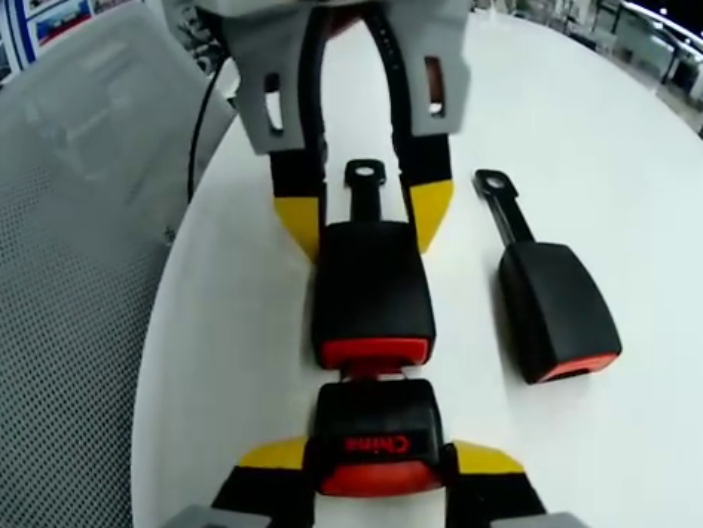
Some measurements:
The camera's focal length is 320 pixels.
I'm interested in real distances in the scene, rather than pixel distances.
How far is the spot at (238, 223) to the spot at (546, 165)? 10 inches
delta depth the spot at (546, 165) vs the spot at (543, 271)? 4 inches
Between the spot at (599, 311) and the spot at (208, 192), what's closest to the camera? the spot at (599, 311)
